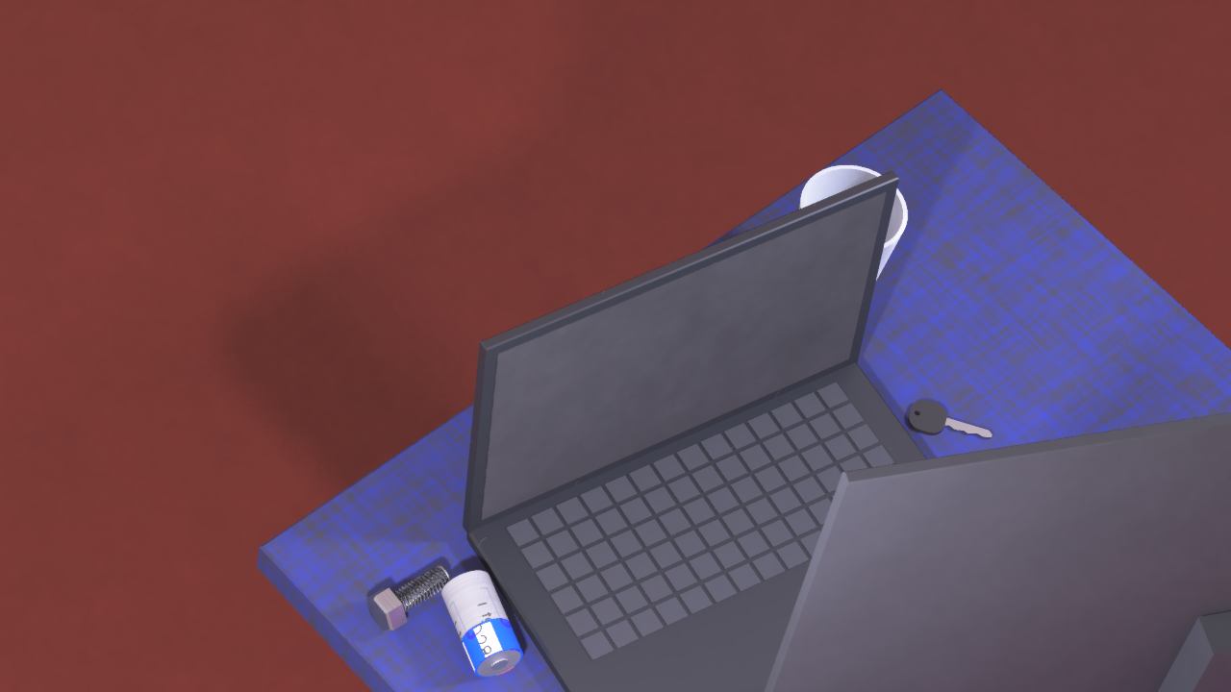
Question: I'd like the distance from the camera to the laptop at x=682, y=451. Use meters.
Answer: roughly 2.3 metres

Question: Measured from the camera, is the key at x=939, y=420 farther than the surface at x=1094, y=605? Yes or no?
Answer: yes

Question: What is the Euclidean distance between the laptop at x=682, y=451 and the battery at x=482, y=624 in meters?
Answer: roughly 0.2 metres

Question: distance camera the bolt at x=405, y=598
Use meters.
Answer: roughly 2.2 metres

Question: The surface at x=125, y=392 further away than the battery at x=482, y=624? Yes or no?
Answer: yes

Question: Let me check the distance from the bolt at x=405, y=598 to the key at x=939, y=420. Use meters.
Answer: roughly 0.4 metres

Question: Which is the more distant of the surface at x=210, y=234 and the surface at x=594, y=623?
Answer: the surface at x=210, y=234

